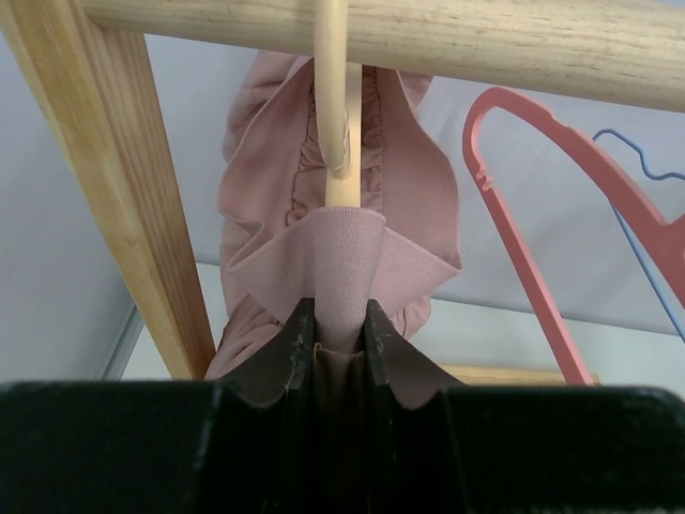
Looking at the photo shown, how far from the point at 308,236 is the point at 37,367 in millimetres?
509

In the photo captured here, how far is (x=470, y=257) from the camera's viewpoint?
65.4cm

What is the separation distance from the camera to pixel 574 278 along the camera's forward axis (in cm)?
68.0

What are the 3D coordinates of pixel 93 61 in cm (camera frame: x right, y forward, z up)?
(-7.3, 12.1, 5.6)

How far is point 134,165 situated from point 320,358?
0.327ft

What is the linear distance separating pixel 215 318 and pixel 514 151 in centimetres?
48.6

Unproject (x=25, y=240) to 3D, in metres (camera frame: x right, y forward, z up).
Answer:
(-0.329, 0.427, 0.015)

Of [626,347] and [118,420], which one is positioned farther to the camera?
[626,347]

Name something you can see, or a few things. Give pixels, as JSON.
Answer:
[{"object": "wooden hanger", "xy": [334, 102]}]

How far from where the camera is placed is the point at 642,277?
0.665 meters

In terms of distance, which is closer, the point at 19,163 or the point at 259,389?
the point at 259,389

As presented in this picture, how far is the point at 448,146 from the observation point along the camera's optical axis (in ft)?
1.639

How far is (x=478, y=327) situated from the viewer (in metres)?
0.713

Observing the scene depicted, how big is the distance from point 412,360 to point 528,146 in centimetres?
46.5

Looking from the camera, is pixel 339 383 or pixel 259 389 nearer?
pixel 259 389

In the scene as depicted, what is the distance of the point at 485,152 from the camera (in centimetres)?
49.5

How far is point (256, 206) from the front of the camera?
19.6 cm

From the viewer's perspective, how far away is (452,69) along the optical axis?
126mm
